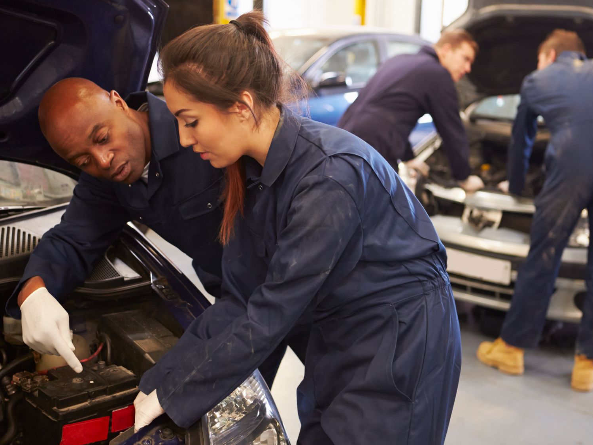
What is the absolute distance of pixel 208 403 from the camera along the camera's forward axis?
3.85 feet

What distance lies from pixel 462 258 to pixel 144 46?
1945mm

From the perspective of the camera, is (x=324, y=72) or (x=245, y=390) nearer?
(x=245, y=390)

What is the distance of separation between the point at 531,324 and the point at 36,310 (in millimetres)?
2159

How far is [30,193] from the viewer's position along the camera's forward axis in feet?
6.27

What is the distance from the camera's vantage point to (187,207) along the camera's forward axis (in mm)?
1682

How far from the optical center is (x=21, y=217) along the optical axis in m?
1.76

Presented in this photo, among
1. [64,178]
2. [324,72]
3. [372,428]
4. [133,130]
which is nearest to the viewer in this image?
[372,428]

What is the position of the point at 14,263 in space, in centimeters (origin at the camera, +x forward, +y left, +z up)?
(160, 74, -11)

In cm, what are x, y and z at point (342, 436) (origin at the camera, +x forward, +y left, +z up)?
(127, -9, -44)

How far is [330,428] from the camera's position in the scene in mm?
1288

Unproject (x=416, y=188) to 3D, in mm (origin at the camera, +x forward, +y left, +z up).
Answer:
(3384, -653, 185)

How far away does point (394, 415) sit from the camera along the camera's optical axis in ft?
4.11

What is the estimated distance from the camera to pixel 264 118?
1.20 meters

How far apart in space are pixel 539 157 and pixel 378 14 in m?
6.18

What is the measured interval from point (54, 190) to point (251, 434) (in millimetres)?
1065

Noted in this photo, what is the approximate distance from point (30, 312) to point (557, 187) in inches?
88.2

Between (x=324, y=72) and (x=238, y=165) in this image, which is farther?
(x=324, y=72)

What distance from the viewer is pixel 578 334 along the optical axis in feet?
9.46

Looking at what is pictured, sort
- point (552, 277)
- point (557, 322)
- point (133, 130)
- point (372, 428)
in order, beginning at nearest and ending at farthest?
1. point (372, 428)
2. point (133, 130)
3. point (552, 277)
4. point (557, 322)

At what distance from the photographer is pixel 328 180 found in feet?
3.69

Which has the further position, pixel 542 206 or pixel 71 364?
pixel 542 206

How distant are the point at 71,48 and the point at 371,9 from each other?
8408 mm
